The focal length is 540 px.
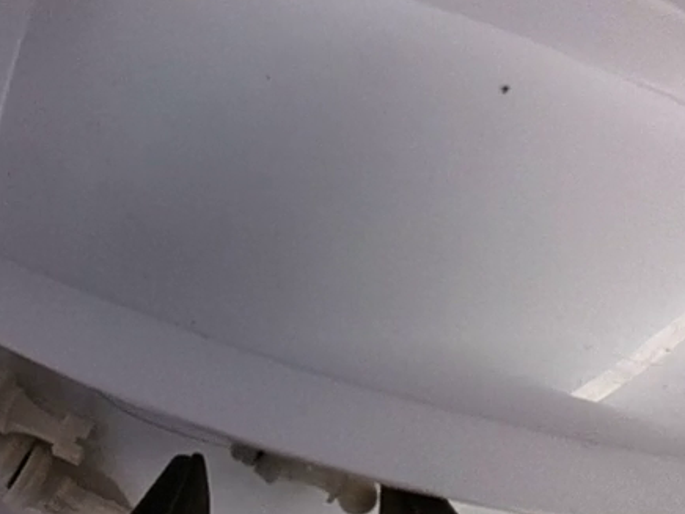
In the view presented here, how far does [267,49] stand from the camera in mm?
96

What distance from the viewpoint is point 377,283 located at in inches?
4.11

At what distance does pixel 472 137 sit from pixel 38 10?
0.096 metres

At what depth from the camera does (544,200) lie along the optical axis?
101 mm

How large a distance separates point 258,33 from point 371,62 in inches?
0.88

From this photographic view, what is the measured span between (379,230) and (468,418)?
1.74 inches

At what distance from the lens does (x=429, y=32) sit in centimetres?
9.6

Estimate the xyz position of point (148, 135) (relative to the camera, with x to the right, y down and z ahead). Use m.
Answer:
(-0.038, -0.024, 0.100)

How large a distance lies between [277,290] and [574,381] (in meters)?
0.067

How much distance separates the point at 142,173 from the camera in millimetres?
101

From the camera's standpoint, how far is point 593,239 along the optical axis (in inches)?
4.03

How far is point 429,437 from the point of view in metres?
0.097

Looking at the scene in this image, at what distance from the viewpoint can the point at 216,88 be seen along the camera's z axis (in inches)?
3.84

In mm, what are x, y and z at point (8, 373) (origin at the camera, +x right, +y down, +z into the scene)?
(-79, 30, 110)

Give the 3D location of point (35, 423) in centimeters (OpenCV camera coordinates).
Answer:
(-7.2, 4.1, 10.9)

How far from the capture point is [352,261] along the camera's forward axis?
10.3cm

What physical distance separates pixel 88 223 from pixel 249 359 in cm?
4.4

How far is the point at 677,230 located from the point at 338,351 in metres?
0.078
